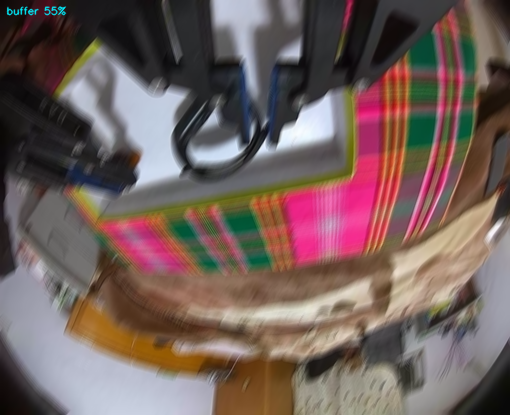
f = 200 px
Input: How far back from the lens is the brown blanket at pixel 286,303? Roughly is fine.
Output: I'd say 49 centimeters.
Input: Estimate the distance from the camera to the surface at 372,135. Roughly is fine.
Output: That's 14 centimeters.
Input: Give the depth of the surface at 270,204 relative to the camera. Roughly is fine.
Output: Somewhere near 19 centimeters.
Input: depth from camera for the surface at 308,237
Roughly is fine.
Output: 22 centimeters, roughly.
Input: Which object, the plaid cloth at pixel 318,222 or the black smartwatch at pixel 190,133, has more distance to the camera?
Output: The plaid cloth is farther.
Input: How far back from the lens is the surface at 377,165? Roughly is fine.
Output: The depth is 15 centimeters.
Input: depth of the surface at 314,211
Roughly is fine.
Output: The surface at 314,211 sits about 19 centimeters away.
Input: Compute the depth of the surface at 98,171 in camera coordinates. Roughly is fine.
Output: 11 centimeters from the camera.
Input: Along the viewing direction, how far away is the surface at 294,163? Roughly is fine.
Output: I'd say 15 centimeters.
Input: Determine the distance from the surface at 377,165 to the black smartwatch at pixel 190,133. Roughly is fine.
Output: That's roughly 16 centimeters.
